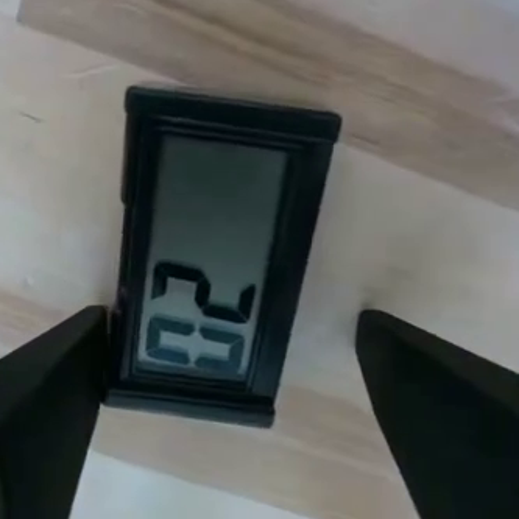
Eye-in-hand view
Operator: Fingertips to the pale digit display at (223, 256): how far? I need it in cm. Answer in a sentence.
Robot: Right now, the pale digit display at (223, 256) is 2 centimetres from the gripper tips.
